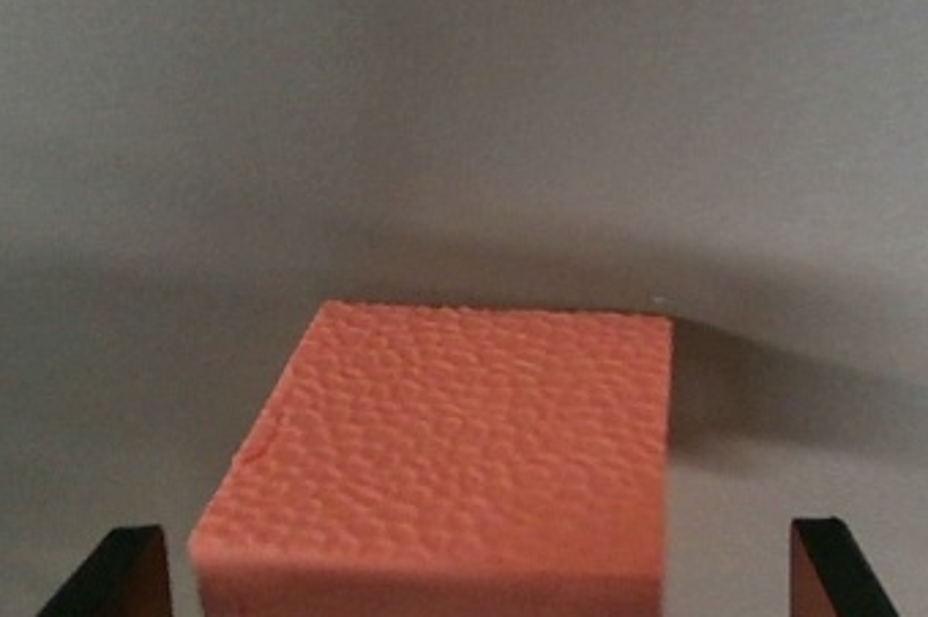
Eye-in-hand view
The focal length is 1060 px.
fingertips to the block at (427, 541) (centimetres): left by 0.5, up by 1.8, back by 3.4
